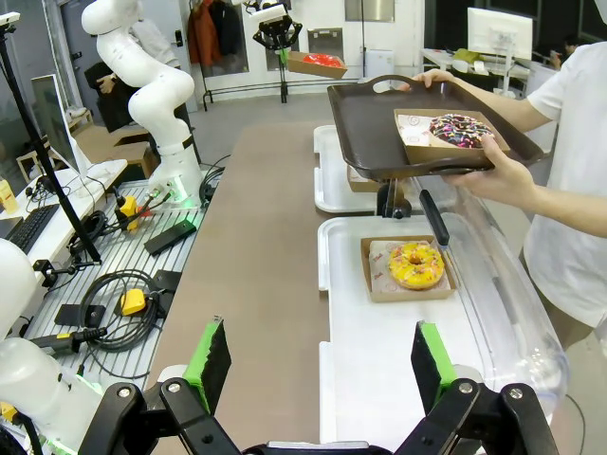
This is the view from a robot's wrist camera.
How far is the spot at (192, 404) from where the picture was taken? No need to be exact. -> around 0.09 m
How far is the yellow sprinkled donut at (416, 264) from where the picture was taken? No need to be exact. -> around 0.55 m
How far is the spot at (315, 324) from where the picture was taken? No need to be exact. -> around 0.51 m
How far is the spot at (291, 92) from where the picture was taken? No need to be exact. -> around 4.17 m
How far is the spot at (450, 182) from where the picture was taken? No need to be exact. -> around 0.44 m
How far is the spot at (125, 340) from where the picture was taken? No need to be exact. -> around 0.65 m
